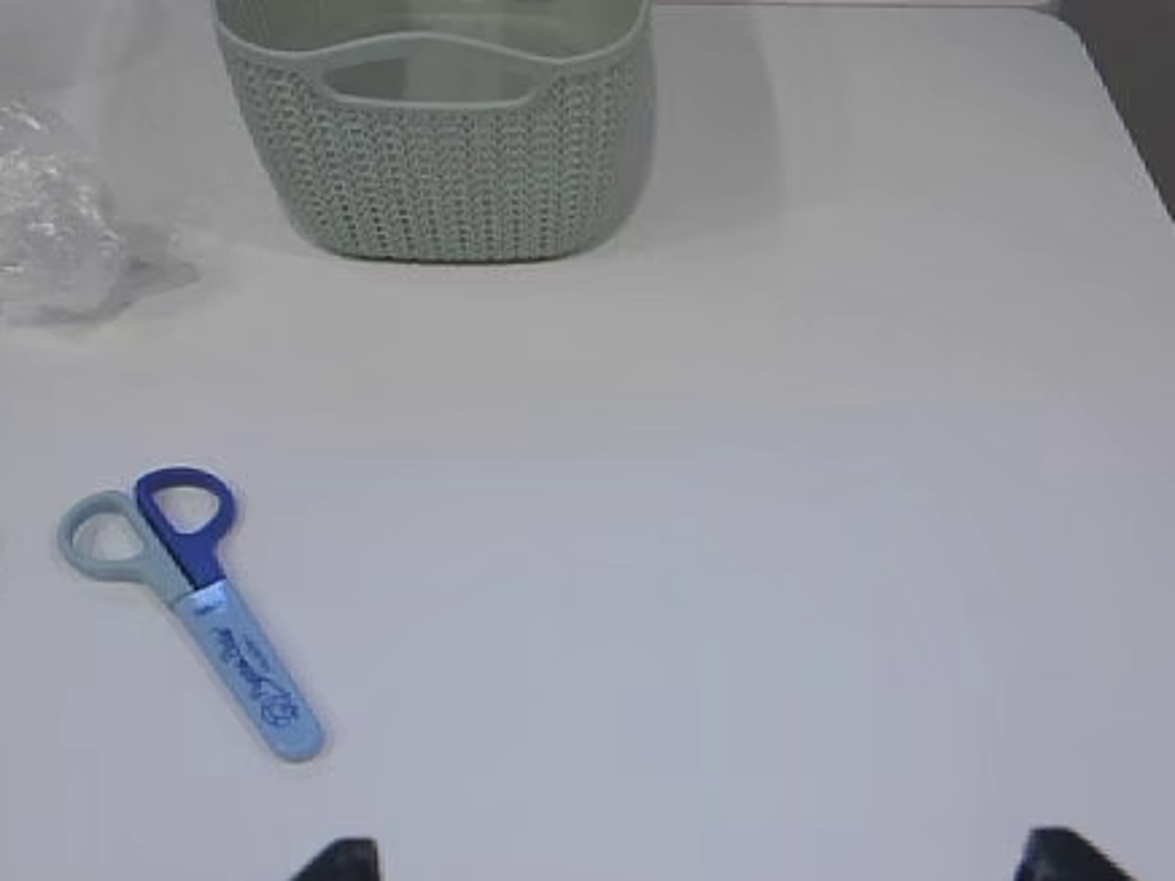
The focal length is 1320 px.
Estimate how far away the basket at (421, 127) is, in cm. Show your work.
Physical size ≈ 13.7 cm
Edge pixels: (251, 130), (637, 130)
Apparent size = 637 - 251 = 386 px
Depth = focal length * physical size / apparent size = 1320 * 13.7 / 386 = 46.8 cm
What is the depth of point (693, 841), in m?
0.37
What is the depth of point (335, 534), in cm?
43.3
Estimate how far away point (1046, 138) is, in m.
0.59
